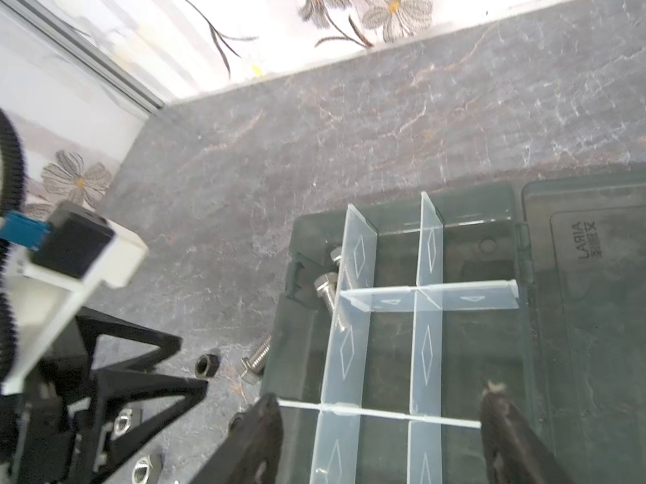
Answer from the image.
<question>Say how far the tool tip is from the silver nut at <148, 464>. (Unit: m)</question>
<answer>0.362 metres</answer>
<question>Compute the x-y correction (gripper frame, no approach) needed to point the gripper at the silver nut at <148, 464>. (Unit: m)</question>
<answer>left 0.219 metres and down 0.256 metres</answer>
